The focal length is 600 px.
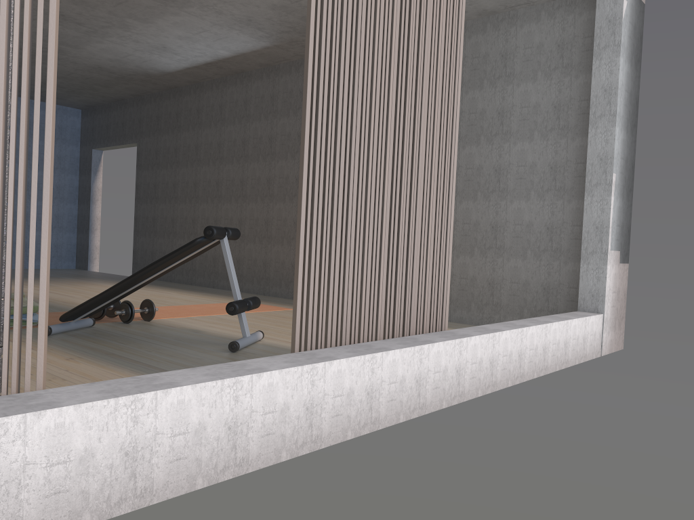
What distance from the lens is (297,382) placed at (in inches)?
79.5

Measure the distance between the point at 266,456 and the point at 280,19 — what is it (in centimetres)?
475

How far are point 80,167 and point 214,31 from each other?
5443mm

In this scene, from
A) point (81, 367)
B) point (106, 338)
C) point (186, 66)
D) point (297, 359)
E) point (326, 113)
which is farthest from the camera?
point (186, 66)

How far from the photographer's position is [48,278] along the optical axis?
162 centimetres

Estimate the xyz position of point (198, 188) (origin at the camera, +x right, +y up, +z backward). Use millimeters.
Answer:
(-2019, 971, -8159)

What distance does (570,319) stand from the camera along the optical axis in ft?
12.7

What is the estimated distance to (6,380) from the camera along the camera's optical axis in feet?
4.99

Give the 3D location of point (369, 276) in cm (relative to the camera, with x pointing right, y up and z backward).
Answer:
(10, -7, -261)

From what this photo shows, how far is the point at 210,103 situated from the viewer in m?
8.01

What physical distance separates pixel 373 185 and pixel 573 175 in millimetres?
2835

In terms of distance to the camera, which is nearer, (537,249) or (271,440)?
(271,440)

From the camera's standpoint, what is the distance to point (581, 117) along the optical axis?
480cm

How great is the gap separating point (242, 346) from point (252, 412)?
5.87ft

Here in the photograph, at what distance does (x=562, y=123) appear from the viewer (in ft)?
16.1

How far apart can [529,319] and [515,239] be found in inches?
59.2

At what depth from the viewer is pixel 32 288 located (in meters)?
1.56

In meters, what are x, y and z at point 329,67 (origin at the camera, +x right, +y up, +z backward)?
(-0.07, 0.77, -2.39)

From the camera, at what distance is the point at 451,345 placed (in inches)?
109

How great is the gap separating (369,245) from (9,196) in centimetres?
145

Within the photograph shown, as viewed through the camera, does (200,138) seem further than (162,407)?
Yes

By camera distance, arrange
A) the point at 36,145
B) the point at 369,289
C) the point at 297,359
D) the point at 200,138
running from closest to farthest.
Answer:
the point at 36,145
the point at 297,359
the point at 369,289
the point at 200,138
